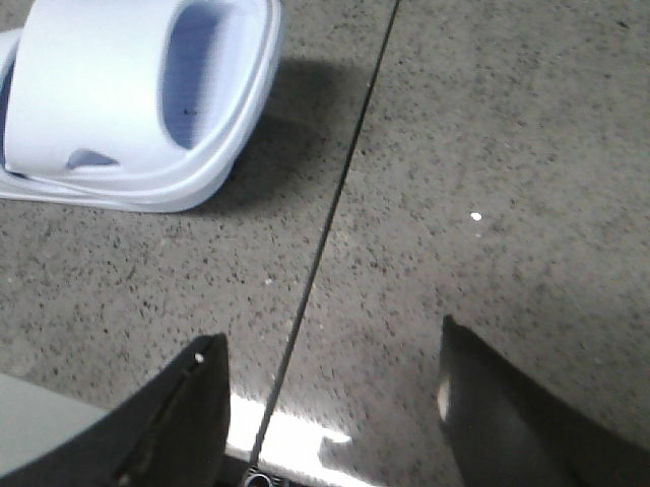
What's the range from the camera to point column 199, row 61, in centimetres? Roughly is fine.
about 23 centimetres

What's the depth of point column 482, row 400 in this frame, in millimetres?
about 88 millimetres

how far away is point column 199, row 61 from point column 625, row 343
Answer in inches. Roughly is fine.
about 9 inches

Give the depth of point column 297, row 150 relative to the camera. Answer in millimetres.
about 287 millimetres

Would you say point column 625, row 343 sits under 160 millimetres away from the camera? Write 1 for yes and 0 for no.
0

